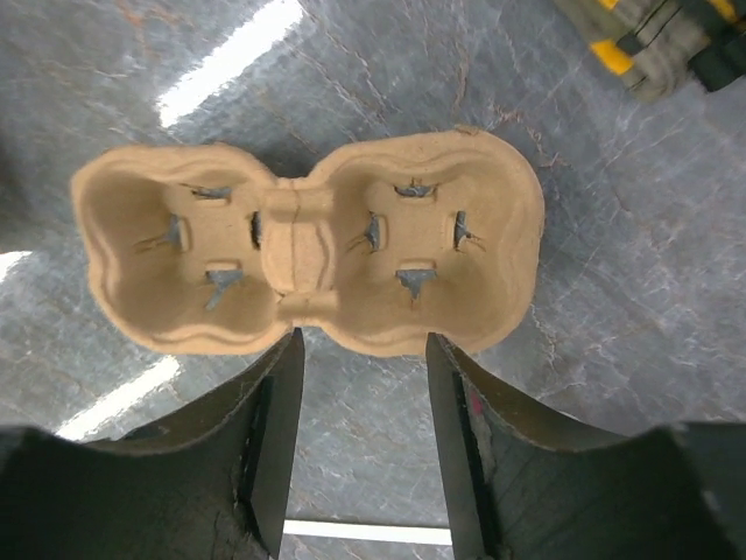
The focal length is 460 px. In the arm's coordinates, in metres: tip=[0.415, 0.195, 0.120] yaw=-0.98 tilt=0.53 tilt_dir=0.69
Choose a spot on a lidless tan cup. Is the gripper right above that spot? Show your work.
Lidless tan cup: pixel (408, 236)
Where the gripper would land: (377, 255)
Offset right in the image ≈ 0.017 m
Offset up in the image ≈ 0.010 m
Image right, in the arm's axes = (cos(yaw), sin(yaw)) = (cos(-0.98), sin(-0.98)) = (0.557, -0.830)
Image up, in the arm's axes = (-sin(yaw), cos(yaw)) = (0.830, 0.557)
Move = offset right × image right + offset up × image up = 0.017 × (0.557, -0.830) + 0.010 × (0.830, 0.557) = (0.018, -0.009) m
Target = tip + move = (0.415, 0.195) + (0.018, -0.009) = (0.433, 0.186) m
Length of the move = √(0.018² + (-0.009)²) = 0.02012 m
Lined up (within 0.02 m)? 0.02012 ≥ 0.02, so no
